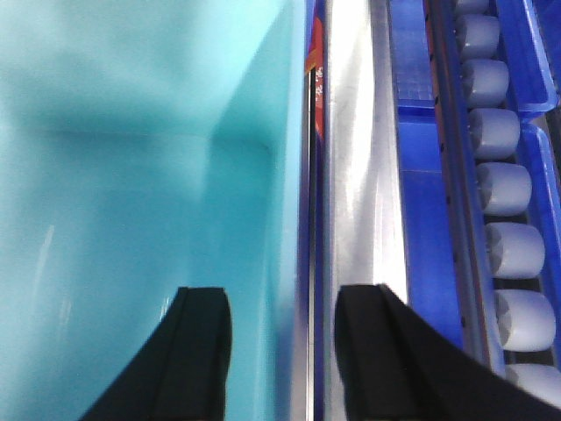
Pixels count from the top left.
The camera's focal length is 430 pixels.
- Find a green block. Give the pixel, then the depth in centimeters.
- I'd need a view that shows the green block, and this one doesn't.
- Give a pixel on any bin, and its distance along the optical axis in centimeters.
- (132, 175), 22.4 centimeters
